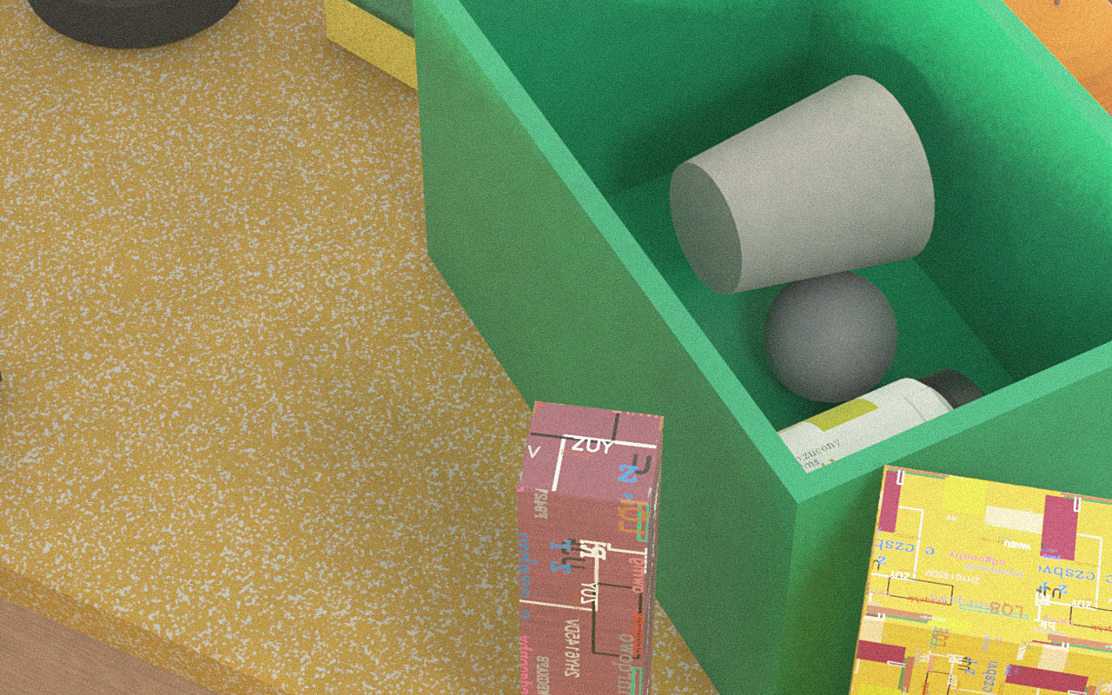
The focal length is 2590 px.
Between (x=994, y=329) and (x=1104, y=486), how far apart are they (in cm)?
16.0

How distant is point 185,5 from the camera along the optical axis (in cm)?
124.0

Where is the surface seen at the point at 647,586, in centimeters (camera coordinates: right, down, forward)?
(3.2, 8.4, 90.5)

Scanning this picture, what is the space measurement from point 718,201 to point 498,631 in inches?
7.63

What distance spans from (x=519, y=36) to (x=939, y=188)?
19.4cm

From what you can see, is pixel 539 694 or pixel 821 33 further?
pixel 821 33

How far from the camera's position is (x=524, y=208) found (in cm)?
101.8

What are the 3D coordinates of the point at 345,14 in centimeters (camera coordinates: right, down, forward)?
(-10.0, -15.9, 123.4)

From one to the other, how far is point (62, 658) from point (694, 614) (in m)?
1.226

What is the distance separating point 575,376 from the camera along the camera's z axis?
1038 millimetres

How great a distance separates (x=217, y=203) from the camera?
3.904 feet

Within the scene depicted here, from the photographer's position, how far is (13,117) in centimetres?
122.6

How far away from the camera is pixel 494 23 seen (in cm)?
107.1

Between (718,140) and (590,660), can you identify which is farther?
(718,140)

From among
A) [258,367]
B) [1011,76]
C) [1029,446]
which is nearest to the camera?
[1029,446]

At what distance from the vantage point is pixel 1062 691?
2.747 feet

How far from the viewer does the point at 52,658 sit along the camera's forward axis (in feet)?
7.013
